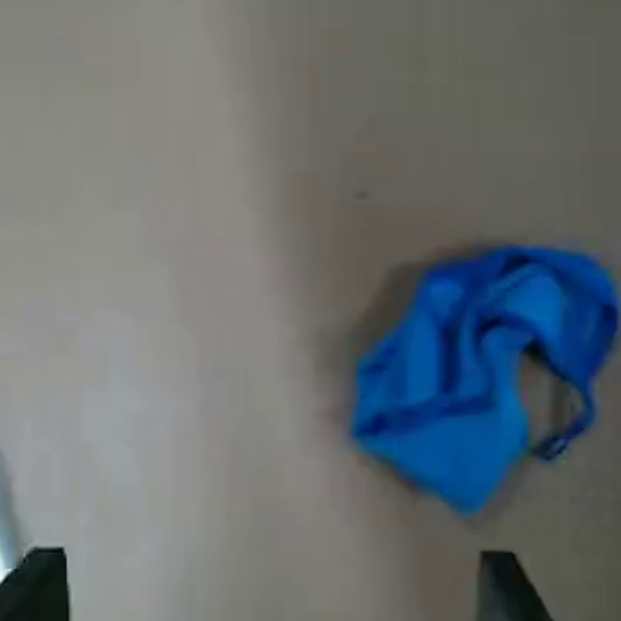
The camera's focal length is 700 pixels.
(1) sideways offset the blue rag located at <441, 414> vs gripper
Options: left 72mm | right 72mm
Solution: right 72mm
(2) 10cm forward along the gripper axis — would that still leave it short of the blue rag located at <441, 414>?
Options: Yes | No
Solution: Yes
